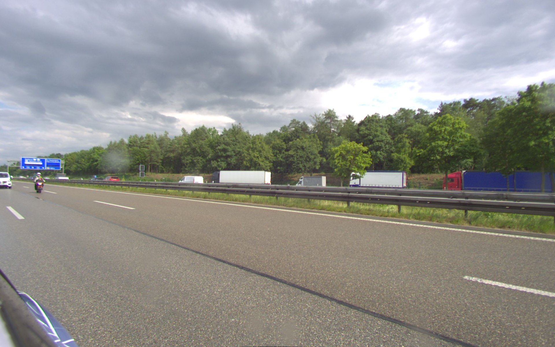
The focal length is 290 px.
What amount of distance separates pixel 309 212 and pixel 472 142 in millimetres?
28786

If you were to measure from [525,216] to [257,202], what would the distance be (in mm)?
10177

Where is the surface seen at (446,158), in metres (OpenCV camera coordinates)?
(19.85, -1.51, 33.01)

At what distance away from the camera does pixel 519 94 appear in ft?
93.5

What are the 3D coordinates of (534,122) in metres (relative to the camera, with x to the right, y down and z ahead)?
(24.38, -4.50, 26.89)

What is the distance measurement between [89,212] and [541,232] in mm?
15104

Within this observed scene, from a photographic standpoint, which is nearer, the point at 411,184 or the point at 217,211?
the point at 217,211

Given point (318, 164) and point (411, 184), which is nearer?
point (411, 184)

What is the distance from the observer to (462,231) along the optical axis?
23.7 ft

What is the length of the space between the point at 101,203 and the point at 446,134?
33262 millimetres

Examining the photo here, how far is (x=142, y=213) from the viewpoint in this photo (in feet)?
38.4

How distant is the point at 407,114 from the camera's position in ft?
253

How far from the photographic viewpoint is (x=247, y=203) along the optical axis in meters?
14.8

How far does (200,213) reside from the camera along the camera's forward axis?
38.1 feet

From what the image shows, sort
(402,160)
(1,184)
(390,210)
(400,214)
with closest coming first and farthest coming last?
(400,214), (390,210), (1,184), (402,160)

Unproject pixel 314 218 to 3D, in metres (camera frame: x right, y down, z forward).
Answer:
(1.38, 1.50, 9.61)

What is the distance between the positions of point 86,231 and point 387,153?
65.8 meters

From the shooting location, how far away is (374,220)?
9.20m

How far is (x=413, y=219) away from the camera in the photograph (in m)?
9.22

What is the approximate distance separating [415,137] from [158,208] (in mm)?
67737

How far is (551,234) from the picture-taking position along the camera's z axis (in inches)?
271

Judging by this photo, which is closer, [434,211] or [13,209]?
[434,211]

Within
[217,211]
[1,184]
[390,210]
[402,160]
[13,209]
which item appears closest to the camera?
[390,210]
